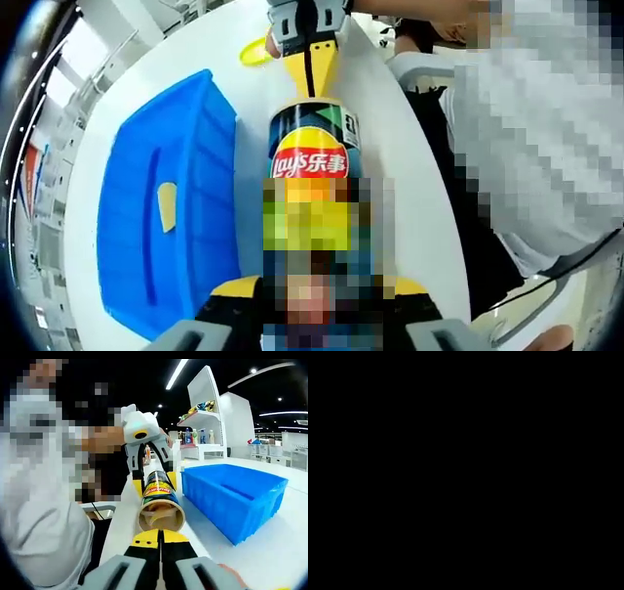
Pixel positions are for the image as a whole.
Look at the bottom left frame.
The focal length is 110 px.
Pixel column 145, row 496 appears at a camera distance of 166mm.
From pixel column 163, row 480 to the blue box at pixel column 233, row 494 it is 140mm.
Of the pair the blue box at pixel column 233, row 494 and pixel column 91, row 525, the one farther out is pixel column 91, row 525.
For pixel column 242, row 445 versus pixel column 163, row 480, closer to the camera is pixel column 163, row 480.
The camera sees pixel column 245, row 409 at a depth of 1956mm.
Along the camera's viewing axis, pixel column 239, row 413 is 1956mm out.
